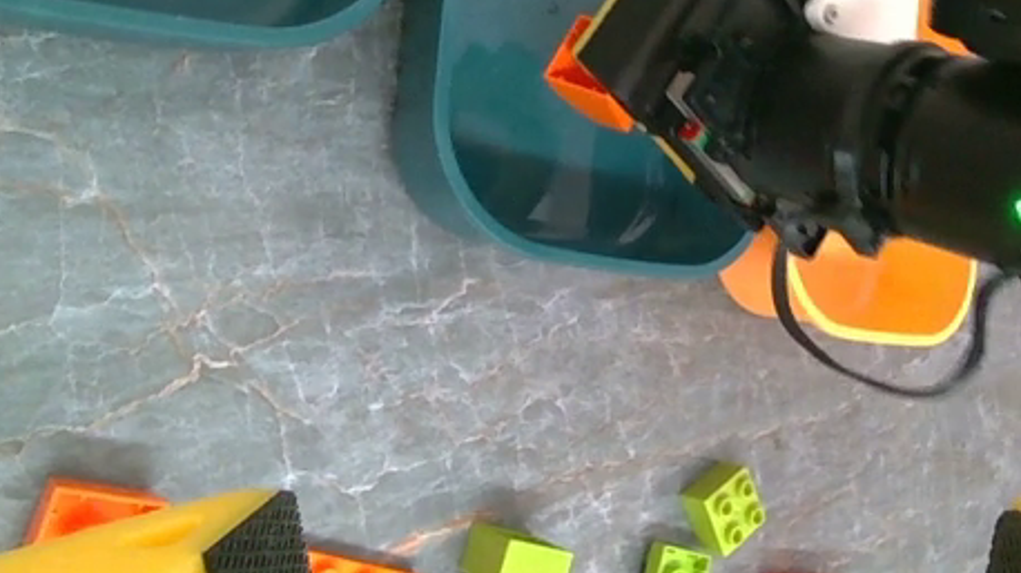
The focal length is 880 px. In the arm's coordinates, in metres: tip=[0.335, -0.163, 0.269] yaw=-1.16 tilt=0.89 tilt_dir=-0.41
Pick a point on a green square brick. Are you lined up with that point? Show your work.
Green square brick: pixel (509, 565)
Where the gripper would land if it went straight down: (132, 385)
Error right in the image ~ 0.125 m
Error up in the image ~ -0.073 m
Image right, in the arm's axes = (cos(yaw), sin(yaw)) = (cos(-1.16), sin(-1.16)) = (0.399, -0.917)
Image up, in the arm's axes = (-sin(yaw), cos(yaw)) = (0.917, 0.399)
Move = error right * image right + error up * image up = 0.125 * (0.399, -0.917) + (-0.073) * (0.917, 0.399) = (-0.017, -0.144) m
Goal = tip + move = (0.335, -0.163) + (-0.017, -0.144) = (0.318, -0.307) m
Length of the move = sqrt((-0.017)**2 + (-0.144)**2) = 0.145 m
Lined up (within 0.02 m)? 0.145 >= 0.02, so no
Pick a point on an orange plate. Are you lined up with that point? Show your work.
Orange plate: pixel (906, 295)
Where the gripper would land if it went straight down: (132, 385)
Error right in the image ~ 0.388 m
Error up in the image ~ 0.029 m
Image right, in the arm's axes = (cos(yaw), sin(yaw)) = (cos(-1.16), sin(-1.16)) = (0.399, -0.917)
Image up, in the arm's axes = (-sin(yaw), cos(yaw)) = (0.917, 0.399)
Move = error right * image right + error up * image up = 0.388 * (0.399, -0.917) + 0.029 * (0.917, 0.399) = (0.181, -0.344) m
Goal = tip + move = (0.335, -0.163) + (0.181, -0.344) = (0.516, -0.507) m
Length of the move = sqrt(0.181**2 + (-0.344)**2) = 0.389 m
Lined up (within 0.02 m)? 0.389 >= 0.02, so no
